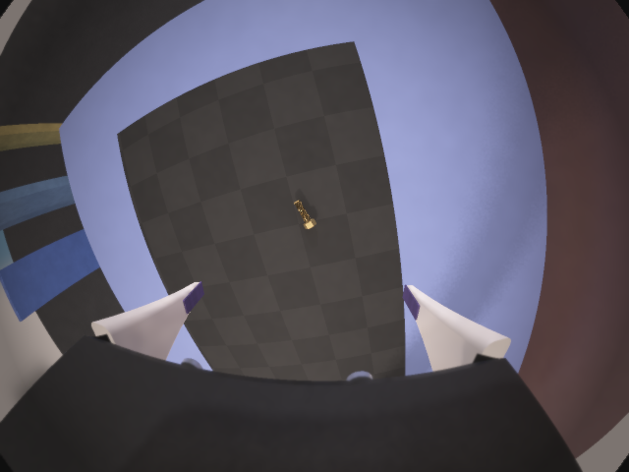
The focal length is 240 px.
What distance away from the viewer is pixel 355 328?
324 mm

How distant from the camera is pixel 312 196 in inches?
10.53

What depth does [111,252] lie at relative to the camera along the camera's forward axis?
1.003 ft

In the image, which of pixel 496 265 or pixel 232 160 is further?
pixel 496 265

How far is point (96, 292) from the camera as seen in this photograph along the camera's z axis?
1.309 meters

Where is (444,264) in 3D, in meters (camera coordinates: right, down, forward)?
(0.177, 0.038, 0.289)

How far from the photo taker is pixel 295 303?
0.313 m

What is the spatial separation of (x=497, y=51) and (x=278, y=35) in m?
0.301

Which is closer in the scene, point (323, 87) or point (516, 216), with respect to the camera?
point (323, 87)

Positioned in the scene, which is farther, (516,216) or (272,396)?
(516,216)

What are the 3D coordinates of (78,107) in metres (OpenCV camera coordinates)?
(-0.420, -0.228, 0.225)

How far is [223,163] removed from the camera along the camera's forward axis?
259mm

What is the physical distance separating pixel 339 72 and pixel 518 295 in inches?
17.67

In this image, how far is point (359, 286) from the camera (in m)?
0.301

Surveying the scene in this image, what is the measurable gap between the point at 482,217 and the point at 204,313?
42.6cm

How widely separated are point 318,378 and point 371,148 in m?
0.365

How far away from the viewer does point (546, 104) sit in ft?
0.821
